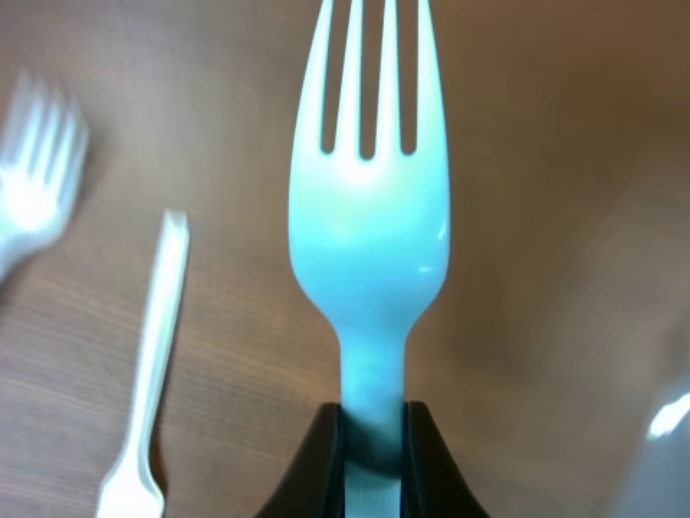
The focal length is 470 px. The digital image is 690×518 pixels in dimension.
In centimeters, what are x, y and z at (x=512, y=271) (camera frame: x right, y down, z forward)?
(7.9, 0.6, 21.4)

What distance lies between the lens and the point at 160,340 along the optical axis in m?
0.211

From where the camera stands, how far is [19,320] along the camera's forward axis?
20.8 centimetres

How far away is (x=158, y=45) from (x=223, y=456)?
0.597 ft

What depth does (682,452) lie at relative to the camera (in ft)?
0.743

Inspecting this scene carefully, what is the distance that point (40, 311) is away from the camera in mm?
208

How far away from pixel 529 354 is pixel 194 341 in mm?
156

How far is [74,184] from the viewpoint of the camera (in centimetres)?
20.3

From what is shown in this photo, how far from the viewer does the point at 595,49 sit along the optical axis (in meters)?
0.205

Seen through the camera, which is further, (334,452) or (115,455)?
(115,455)

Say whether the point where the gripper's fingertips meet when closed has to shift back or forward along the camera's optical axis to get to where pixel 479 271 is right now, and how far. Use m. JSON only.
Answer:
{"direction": "forward", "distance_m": 0.118}

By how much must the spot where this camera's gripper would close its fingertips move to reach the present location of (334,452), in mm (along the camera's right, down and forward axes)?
(-7, -4, -23)

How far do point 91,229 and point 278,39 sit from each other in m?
0.113

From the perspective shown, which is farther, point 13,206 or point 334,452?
point 13,206

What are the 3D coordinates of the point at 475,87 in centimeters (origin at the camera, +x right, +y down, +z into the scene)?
(5.8, -7.7, 20.5)

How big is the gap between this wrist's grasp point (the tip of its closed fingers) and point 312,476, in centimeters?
3.3

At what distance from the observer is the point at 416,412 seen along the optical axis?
3.36 inches

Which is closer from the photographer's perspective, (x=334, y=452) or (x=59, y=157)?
(x=334, y=452)

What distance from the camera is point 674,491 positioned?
0.750 feet

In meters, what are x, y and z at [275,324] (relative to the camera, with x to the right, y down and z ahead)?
(-0.031, 0.029, 0.213)

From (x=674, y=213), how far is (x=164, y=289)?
24.1 centimetres

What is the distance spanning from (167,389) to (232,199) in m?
0.090

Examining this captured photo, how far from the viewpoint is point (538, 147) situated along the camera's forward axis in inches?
8.21

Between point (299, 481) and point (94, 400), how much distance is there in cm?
18.5

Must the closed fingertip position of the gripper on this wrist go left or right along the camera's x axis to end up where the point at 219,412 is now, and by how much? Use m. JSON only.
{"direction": "left", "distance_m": 0.063}
